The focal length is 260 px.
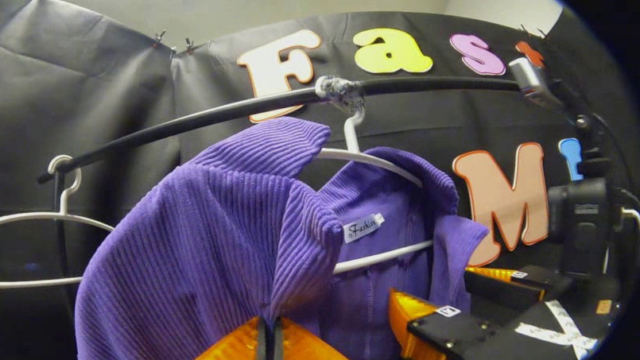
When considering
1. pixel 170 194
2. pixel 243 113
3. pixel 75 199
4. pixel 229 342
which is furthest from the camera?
pixel 75 199

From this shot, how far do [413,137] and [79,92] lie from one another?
794 mm

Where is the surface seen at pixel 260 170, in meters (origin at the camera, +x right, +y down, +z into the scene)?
(-0.030, -0.006, 0.126)

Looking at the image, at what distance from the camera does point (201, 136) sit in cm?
63.5

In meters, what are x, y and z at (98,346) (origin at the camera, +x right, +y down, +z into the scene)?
(-0.112, 0.100, 0.065)

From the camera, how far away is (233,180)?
12.0 centimetres

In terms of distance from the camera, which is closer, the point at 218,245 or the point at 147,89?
the point at 218,245

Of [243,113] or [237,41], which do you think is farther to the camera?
[237,41]

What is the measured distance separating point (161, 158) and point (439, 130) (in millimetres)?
691

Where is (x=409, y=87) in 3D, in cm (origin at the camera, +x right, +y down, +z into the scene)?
(9.3, -10.5, 23.1)

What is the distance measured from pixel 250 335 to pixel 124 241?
81mm

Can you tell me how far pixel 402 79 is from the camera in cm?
22.9

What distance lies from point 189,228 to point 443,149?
1.919ft

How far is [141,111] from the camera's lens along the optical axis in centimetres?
53.1

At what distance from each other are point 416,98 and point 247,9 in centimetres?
77.2

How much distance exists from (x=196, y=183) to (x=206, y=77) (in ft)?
2.61

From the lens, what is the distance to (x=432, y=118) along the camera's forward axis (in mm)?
580

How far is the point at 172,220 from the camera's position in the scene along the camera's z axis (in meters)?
0.11

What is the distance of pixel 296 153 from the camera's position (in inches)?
5.30

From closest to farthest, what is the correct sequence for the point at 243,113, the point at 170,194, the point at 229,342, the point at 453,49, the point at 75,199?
1. the point at 229,342
2. the point at 170,194
3. the point at 243,113
4. the point at 75,199
5. the point at 453,49

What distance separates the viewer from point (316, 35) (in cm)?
65.5

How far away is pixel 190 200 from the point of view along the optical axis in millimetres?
110

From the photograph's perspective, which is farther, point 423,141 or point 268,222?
point 423,141
